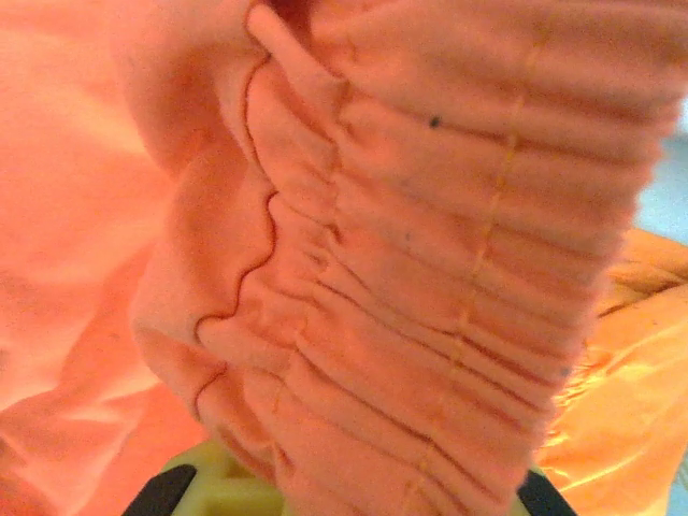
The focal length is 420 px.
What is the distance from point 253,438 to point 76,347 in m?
0.209

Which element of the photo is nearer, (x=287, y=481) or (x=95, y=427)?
(x=287, y=481)

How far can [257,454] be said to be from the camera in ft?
0.228

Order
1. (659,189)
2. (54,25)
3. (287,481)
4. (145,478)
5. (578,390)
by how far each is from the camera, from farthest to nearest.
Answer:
(659,189) > (578,390) > (145,478) > (54,25) > (287,481)

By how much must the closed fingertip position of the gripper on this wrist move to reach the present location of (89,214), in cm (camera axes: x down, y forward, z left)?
(-5.9, 12.8, 13.3)

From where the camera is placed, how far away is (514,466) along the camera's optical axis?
6.0 cm

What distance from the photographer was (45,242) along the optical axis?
0.217 m

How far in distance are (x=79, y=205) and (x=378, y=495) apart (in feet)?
0.732

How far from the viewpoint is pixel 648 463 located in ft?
1.193

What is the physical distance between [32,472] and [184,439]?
0.268 feet

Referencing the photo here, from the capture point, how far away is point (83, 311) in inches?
9.05

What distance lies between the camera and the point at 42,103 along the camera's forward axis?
204 mm

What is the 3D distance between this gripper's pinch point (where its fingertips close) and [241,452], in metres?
0.031

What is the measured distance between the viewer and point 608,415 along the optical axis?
339mm

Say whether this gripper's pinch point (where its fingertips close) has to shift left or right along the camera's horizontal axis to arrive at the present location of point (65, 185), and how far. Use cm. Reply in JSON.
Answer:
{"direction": "left", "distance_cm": 14.2}

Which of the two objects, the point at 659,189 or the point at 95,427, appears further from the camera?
the point at 659,189

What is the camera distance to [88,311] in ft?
0.757

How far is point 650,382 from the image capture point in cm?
35.2

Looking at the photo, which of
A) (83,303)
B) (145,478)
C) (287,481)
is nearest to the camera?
(287,481)

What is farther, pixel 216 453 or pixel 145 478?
pixel 145 478

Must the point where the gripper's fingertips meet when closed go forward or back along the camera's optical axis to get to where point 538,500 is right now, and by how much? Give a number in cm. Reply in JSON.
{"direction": "back", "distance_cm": 3.9}

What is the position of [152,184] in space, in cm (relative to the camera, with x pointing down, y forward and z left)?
(-4.1, 22.8, 10.1)

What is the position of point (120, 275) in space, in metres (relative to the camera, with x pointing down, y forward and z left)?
(0.009, 0.233, 0.121)

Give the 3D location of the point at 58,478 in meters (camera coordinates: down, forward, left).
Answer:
(0.128, 0.244, 0.164)

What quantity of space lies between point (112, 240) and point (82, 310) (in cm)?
4.2

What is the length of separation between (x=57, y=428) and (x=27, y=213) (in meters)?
0.123

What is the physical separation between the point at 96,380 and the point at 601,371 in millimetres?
327
